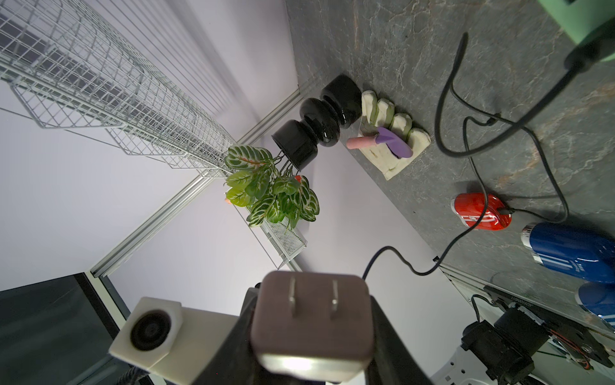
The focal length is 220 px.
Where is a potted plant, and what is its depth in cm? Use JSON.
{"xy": [253, 162], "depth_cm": 39.2}
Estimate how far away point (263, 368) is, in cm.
7.3
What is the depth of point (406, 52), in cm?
26.4
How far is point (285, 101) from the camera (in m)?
0.783
